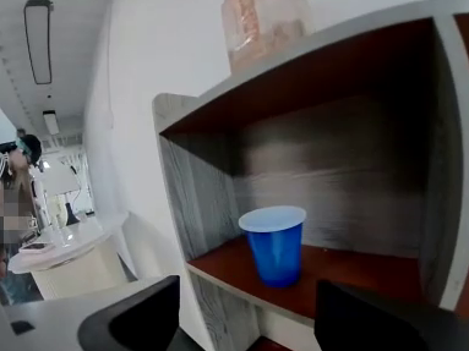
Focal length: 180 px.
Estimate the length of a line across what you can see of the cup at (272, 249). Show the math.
True size ≈ 9.5 cm
Edge pixels: (272, 207), (272, 286)
Size in pixels = 286 - 207 = 79 px
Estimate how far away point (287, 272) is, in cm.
18.8
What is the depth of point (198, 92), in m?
0.369
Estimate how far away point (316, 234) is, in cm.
26.6
